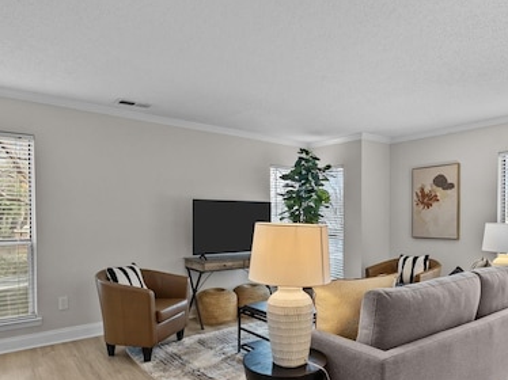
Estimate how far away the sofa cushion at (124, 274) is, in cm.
386.9
